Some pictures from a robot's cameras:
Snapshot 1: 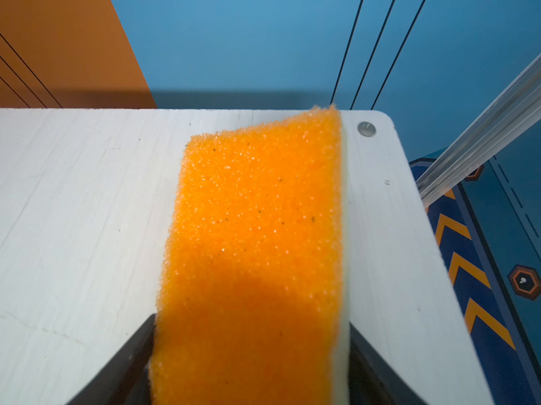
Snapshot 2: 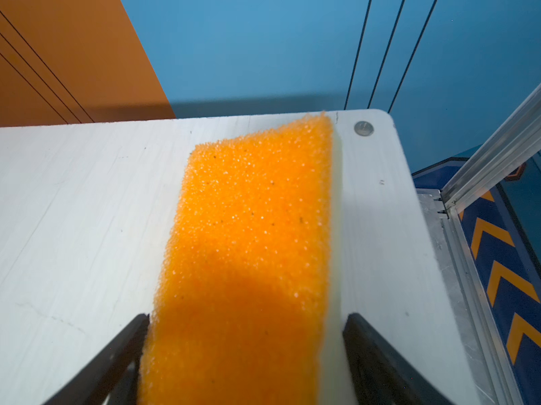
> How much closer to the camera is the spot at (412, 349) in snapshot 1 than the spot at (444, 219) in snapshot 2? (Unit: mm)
409
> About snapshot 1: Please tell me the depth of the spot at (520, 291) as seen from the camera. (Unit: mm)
387
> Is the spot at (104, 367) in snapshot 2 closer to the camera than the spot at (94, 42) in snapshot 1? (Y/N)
Y.
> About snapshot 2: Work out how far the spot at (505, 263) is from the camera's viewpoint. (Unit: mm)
441
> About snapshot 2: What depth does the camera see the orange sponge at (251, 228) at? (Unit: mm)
84
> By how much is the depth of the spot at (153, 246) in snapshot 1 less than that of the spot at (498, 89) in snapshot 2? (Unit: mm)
242
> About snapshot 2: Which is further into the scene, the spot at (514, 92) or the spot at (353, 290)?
spot at (514, 92)
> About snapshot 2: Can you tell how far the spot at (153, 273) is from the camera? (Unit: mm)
121
